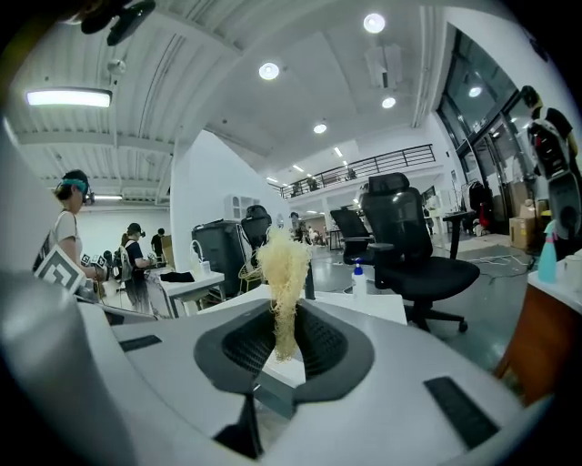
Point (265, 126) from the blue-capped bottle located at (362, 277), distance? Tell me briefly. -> The real-world distance between point (265, 126) and the blue-capped bottle located at (362, 277) is approximately 6.59 metres.
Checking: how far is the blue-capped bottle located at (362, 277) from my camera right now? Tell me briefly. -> From the viewpoint of this photo, the blue-capped bottle located at (362, 277) is 0.40 metres away.
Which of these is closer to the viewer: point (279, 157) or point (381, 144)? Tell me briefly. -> In the depth comparison of point (279, 157) and point (381, 144), the closer one is point (381, 144).
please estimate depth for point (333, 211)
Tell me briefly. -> Point (333, 211) appears at a camera distance of 1.48 metres.
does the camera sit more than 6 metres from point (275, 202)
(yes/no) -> No.
